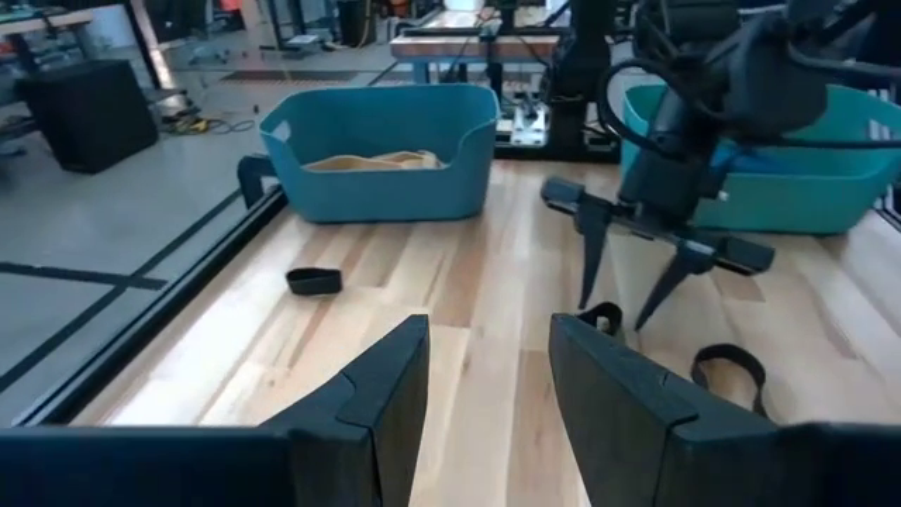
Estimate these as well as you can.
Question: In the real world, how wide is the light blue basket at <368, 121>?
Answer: Looks like 24.8 cm.

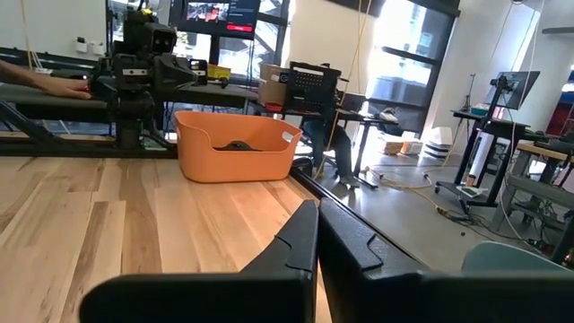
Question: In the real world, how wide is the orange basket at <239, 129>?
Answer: Looks like 24.6 cm.

